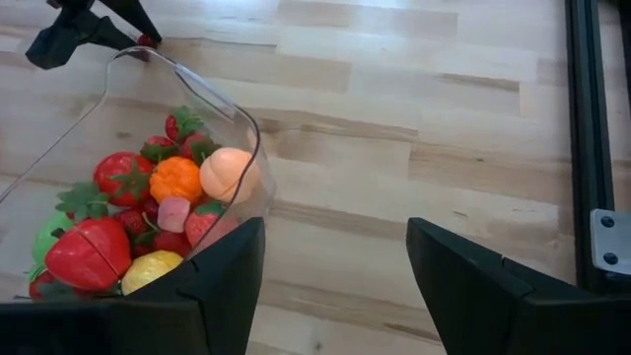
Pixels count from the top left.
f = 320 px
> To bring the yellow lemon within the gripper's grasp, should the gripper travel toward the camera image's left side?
yes
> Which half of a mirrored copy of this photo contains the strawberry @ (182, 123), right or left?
right
